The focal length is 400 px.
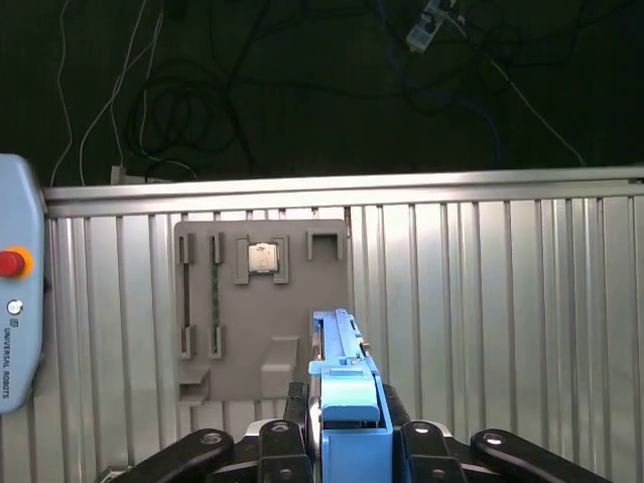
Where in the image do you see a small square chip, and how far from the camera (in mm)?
(263,258), 469 mm

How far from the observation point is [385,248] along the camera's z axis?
49.4 cm

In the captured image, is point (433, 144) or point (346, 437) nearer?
point (346, 437)

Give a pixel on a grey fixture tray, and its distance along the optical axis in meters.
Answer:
(301, 292), 0.482 meters

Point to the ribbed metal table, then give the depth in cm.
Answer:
[504,324], 49.7 cm

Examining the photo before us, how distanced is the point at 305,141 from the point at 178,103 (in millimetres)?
442

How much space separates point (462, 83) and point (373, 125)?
0.34 m

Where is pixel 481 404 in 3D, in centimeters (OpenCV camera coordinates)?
(20.0, 20.5, 49.5)

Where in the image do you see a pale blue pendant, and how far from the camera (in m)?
[14, 324], 0.446 m

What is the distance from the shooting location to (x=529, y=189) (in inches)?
19.57

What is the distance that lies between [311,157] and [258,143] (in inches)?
7.21

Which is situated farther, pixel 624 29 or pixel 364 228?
pixel 624 29

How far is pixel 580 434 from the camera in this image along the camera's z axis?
0.50 meters

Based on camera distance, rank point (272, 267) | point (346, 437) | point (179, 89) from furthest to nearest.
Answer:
point (179, 89) > point (272, 267) > point (346, 437)

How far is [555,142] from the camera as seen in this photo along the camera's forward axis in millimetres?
1359

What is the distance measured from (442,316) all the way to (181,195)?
1.169 ft

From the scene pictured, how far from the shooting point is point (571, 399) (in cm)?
49.8

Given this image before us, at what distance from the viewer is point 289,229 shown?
0.48 metres

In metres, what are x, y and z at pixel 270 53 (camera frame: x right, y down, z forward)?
(-0.171, -0.623, 1.326)

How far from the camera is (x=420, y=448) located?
10.4cm

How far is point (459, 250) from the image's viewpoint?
1.629 feet
